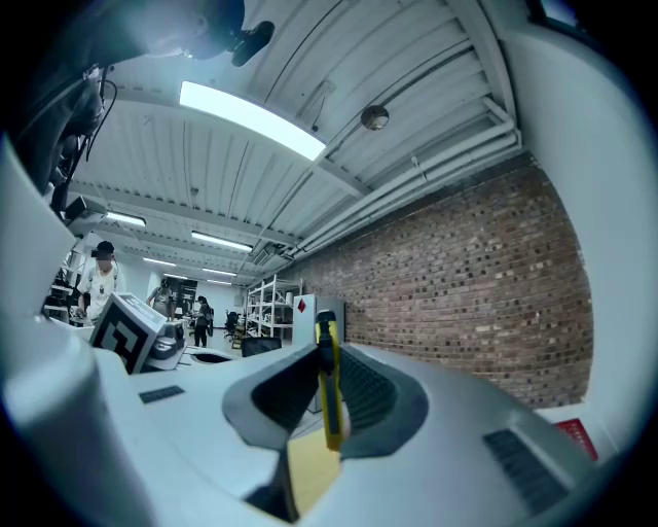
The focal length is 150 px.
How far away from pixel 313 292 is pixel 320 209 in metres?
1.513

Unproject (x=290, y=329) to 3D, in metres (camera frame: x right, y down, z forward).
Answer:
(-0.920, 1.440, 3.322)

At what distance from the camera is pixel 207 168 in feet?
4.653

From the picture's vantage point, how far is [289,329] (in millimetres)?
3343

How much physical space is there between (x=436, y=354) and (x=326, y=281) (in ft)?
6.268

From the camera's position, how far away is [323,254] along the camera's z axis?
113.06 inches

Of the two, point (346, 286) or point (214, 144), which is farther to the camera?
point (346, 286)

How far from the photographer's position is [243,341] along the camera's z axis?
1482 millimetres

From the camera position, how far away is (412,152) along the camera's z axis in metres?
1.350

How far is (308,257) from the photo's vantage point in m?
3.271

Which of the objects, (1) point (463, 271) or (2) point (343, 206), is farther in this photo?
(2) point (343, 206)

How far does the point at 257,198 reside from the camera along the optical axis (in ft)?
6.756

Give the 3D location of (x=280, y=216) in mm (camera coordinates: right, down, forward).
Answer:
(-878, -858, 2545)

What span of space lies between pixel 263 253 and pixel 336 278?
203.3cm

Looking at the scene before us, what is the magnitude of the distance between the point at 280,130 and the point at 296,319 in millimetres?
2039

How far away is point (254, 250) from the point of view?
3.840 meters

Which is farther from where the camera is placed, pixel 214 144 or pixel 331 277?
pixel 331 277

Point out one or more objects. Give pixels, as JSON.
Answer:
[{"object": "utility knife", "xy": [328, 386]}]
